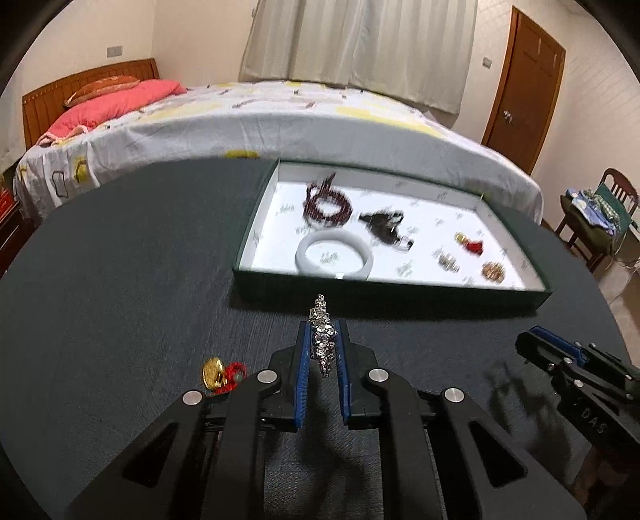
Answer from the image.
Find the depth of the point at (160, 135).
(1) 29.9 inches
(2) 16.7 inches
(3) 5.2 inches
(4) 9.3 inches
(2) 16.7 inches
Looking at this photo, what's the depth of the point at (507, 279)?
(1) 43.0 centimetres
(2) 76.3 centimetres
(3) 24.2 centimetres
(3) 24.2 centimetres
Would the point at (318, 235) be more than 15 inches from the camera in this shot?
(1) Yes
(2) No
(2) No
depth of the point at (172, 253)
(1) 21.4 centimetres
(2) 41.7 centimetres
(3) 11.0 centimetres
(1) 21.4 centimetres
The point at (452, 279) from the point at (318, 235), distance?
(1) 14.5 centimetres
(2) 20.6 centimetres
(1) 14.5 centimetres
